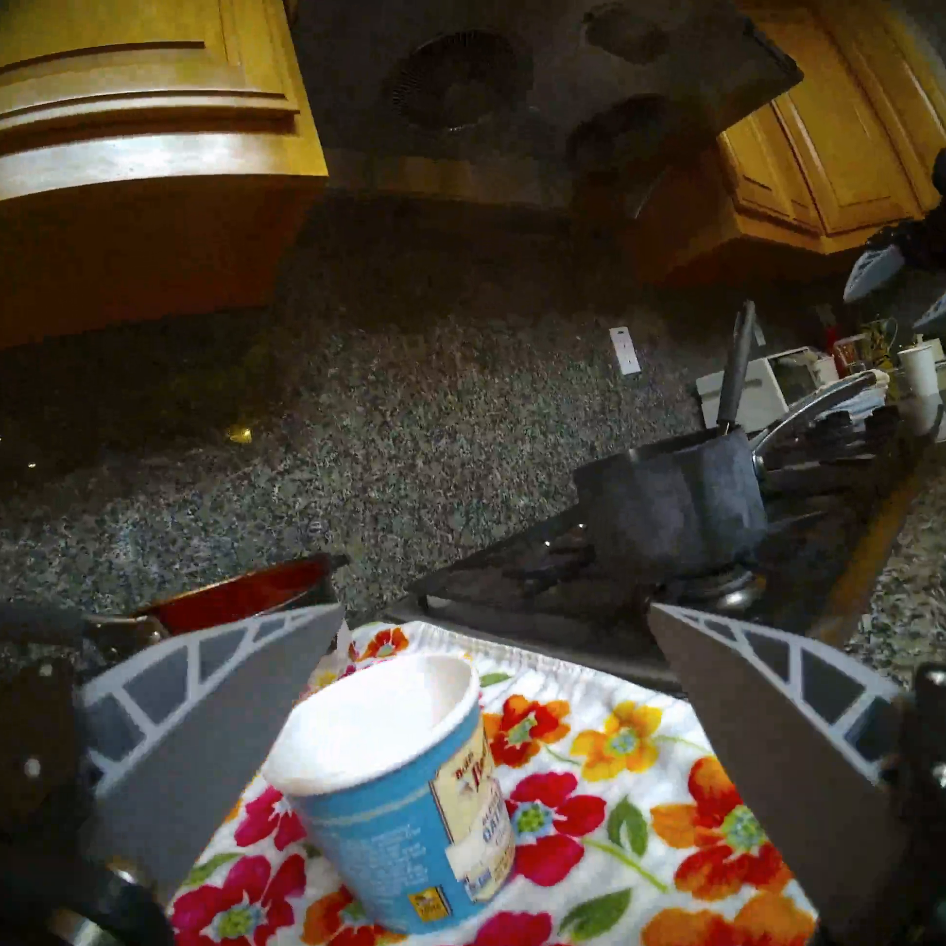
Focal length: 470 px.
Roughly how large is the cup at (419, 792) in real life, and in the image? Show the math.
Real span ≈ 11.0 cm
Edges: (338, 680), (494, 895)
Span in pixels = √((494 - 338)² + (895 - 680)²) = 266 px
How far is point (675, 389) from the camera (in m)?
1.191
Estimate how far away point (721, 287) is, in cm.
142.5
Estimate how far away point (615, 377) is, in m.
1.056
